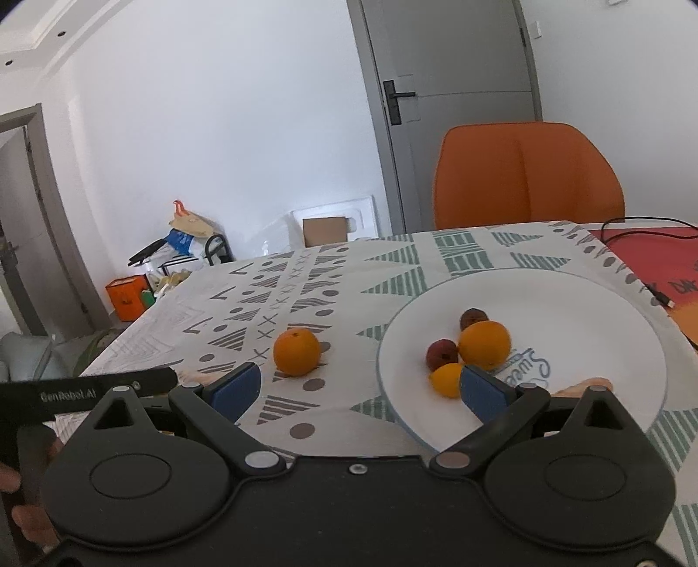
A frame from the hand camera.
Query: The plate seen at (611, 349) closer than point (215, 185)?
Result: Yep
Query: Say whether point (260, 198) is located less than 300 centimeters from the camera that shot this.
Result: Yep
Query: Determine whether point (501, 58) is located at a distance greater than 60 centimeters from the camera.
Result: Yep
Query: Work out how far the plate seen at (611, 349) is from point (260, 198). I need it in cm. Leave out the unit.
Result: 184.2
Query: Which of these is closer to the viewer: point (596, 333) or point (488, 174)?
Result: point (596, 333)
